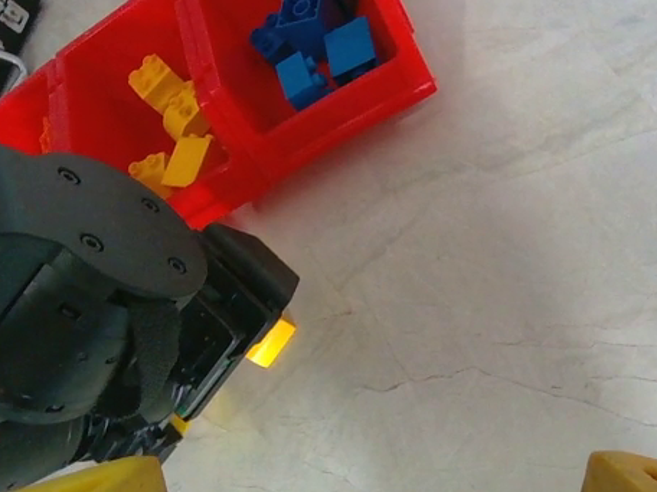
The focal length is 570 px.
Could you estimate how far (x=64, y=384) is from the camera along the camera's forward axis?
0.519 ft

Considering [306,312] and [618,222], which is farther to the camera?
[306,312]

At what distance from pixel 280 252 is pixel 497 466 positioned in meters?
0.192

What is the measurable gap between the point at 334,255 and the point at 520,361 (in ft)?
0.438

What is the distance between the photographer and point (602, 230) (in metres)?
0.286

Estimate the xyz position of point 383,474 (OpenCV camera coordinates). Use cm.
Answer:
(3.0, 12.2, 29.5)

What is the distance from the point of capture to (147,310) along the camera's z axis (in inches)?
6.15

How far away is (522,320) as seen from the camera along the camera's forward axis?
0.289m

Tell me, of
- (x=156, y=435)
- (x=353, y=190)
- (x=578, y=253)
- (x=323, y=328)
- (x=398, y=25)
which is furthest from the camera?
(x=353, y=190)

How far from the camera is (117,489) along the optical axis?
77 millimetres

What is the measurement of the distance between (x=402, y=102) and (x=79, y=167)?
219 mm

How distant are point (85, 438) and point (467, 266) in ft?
0.678

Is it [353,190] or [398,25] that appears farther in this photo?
[353,190]

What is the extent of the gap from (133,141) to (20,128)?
3.66 inches

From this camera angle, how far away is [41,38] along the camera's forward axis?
2.141 ft

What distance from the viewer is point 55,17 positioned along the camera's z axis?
25.71 inches

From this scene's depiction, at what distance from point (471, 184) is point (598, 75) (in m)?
0.094

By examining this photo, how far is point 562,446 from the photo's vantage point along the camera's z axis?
258mm

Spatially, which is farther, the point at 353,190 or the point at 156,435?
the point at 353,190

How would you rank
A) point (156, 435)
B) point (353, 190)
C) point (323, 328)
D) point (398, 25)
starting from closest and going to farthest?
point (156, 435) < point (398, 25) < point (323, 328) < point (353, 190)

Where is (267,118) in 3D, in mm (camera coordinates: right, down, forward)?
(-41, -88, 398)

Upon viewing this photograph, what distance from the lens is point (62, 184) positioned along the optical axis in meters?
0.158

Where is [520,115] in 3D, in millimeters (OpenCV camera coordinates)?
(115, -77, 333)
